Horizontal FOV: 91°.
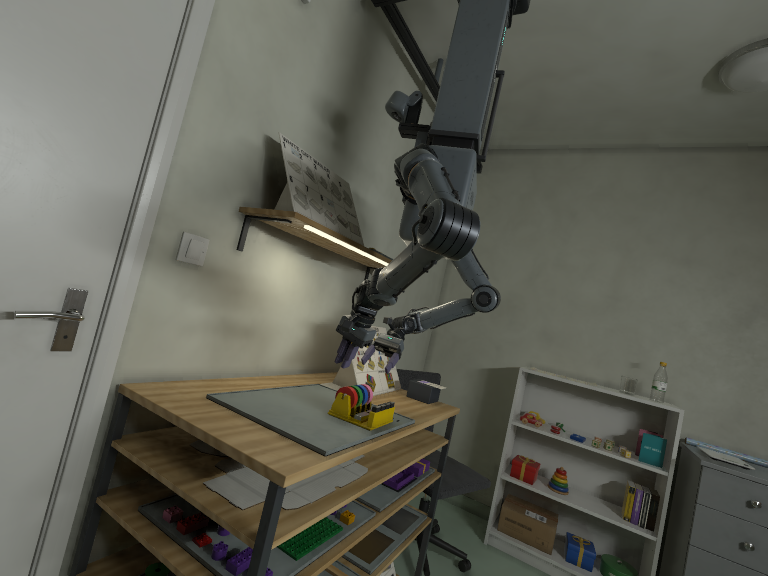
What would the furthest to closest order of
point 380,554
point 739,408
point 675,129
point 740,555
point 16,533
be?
point 675,129
point 739,408
point 740,555
point 380,554
point 16,533

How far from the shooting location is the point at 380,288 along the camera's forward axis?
0.892 metres

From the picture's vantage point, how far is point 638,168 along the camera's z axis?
245.1 centimetres

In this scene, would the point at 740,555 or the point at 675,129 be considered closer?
the point at 740,555

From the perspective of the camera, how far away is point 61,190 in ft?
2.766

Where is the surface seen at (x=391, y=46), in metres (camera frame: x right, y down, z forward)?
(0.036, -1.164, 1.833)

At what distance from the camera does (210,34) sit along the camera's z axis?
106.9 cm

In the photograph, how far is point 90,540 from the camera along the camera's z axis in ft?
3.201

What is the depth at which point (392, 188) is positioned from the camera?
2.064 m

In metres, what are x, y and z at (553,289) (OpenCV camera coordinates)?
(1.145, 0.010, 2.569)

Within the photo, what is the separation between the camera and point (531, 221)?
2710 millimetres

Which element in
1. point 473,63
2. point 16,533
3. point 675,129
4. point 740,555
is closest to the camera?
point 16,533

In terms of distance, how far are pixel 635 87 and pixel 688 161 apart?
73.6 cm

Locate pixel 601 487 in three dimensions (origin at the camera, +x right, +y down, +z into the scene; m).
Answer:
(1.282, 1.176, 2.241)

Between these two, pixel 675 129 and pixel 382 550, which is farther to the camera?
pixel 675 129

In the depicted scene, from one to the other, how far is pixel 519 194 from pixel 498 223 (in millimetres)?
253

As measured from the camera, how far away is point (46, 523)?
92.4cm

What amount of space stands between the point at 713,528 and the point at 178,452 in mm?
2206

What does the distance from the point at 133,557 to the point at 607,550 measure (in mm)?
2396

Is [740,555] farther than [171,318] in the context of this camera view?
Yes

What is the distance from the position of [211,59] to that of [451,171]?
0.754 meters

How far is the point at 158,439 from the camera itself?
104.5 cm

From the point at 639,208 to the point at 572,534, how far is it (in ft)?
6.593
